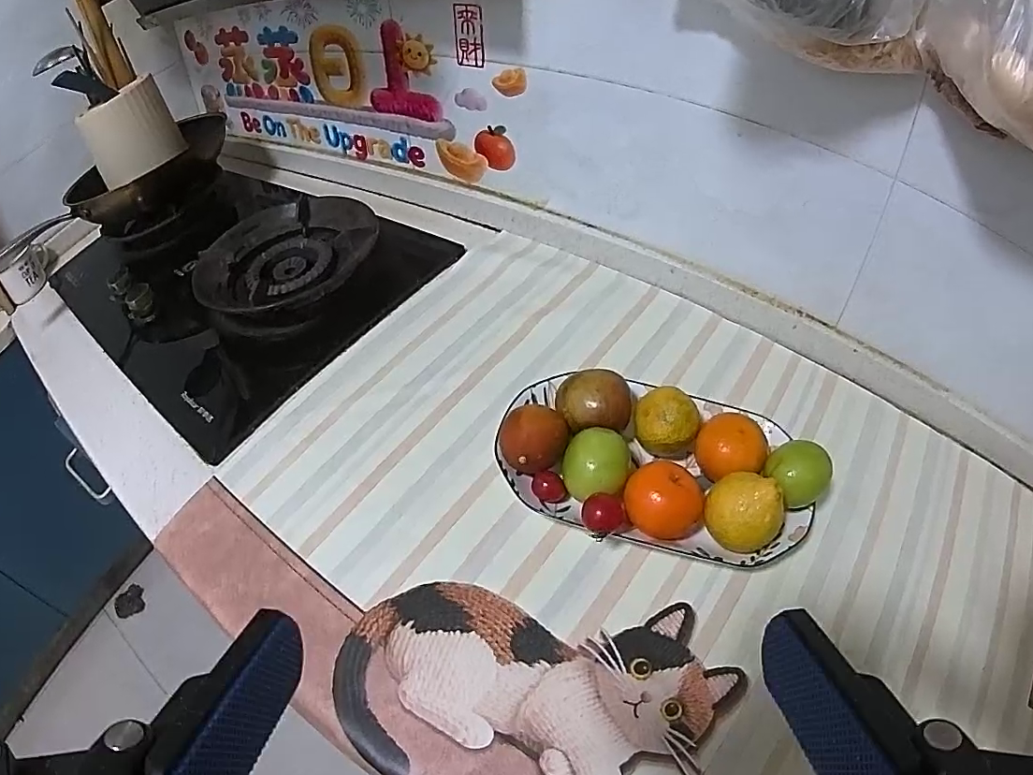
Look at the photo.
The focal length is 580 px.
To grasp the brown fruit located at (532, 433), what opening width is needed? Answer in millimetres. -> 53 mm wide.
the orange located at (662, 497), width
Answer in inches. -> 2.4 in
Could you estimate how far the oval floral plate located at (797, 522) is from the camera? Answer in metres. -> The camera is 0.435 m from the oval floral plate located at (797, 522).
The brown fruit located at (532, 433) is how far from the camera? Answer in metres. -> Depth: 0.444 m.
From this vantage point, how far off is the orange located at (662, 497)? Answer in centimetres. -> Looks like 41.8 cm.
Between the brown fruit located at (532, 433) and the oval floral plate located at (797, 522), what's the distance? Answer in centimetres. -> It's about 23.0 cm.
